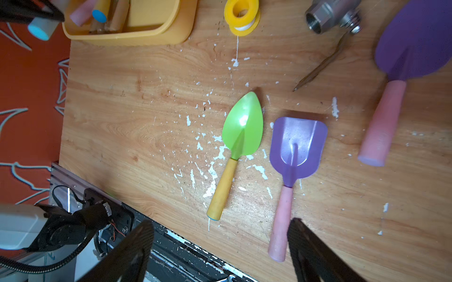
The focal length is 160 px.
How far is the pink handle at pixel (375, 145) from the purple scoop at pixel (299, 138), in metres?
0.085 m.
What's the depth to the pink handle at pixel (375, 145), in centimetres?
18.8 cm.
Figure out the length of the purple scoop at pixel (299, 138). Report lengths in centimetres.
9.8 cm.
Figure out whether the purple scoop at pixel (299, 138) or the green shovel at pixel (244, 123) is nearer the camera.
The purple scoop.
